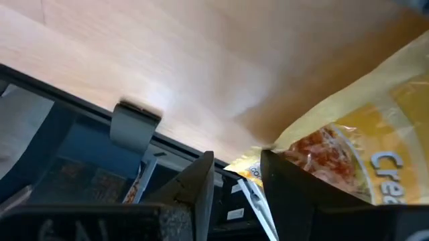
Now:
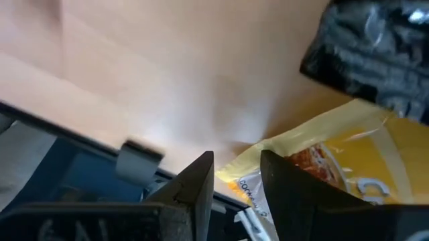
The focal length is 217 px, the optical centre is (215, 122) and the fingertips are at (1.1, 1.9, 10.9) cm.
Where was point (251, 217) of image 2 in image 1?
[251, 185]
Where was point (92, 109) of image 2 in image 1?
[81, 64]
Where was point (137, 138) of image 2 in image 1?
[133, 98]
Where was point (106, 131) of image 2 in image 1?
[99, 91]
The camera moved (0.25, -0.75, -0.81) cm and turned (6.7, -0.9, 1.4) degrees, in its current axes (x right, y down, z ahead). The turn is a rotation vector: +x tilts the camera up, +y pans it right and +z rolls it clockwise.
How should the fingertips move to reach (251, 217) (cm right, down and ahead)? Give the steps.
Same point in image 1: (251, 185)
Lens distortion: small
Corrected for the turn = (251, 185) rotated by (-6.7, 0.9, -1.4) degrees = (258, 213)
Disparity in x = 258 − 251 = 7 px, too small to triangulate
Estimated depth ≈ 16.9 cm
Right of the camera = (x − centre x) × depth ÷ focal length = (251 − 215) × 16.9 ÷ 217 = 2.8 cm
Down from the camera = (y − centre y) × depth ÷ focal length = (217 − 122) × 16.9 ÷ 217 = 7.4 cm
From the fingertips = (right, down, depth) − fingertips = (2.8, 7.4, 16.9) − (1.1, 1.9, 10.9) = (1.7, 5.5, 6.0) cm
Between the fingers? no
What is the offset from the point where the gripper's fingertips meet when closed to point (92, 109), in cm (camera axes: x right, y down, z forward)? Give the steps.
Same point in image 1: (81, 64)
Lens distortion: small
Corrected for the turn = (81, 64) rotated by (-6.7, 0.9, -1.4) degrees = (88, 94)
Disparity in y = 94 − 109 = -15 px
Pixels from centre = 94 − 122 = -28 px
Depth = (focal length × move down − pixels from centre × move ahead) ÷ disparity = (217 × (-0.75) − (-28) × (-0.81)) ÷ (-15) = (-162.75 − 22.68) ÷ (-15) = -185.43 ÷ (-15) = 12.4 cm
Right of the camera = (x − centre x) × depth ÷ focal length = (92 − 215) × 12.4 ÷ 217 = -7.0 cm
Down from the camera = (y − centre y) × depth ÷ focal length = (109 − 122) × 12.4 ÷ 217 = -0.7 cm
From the fingertips = (right, down, depth) − fingertips = (-7.0, -0.7, 12.4) − (1.1, 1.9, 10.9) = (-8.1, -2.6, 1.5) cm
Between the fingers? no
